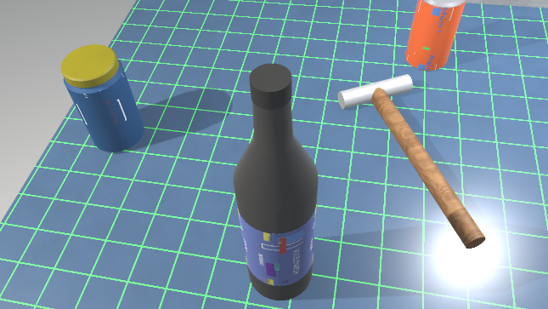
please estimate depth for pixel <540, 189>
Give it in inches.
About 25.1 inches from the camera.
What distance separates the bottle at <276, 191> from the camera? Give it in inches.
Its depth is about 15.7 inches.
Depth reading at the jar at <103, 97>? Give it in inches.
The jar at <103, 97> sits about 24.3 inches away.
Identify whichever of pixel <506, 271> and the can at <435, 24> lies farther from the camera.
The can at <435, 24> is further away.
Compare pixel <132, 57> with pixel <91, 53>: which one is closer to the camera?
Going with pixel <91, 53>.
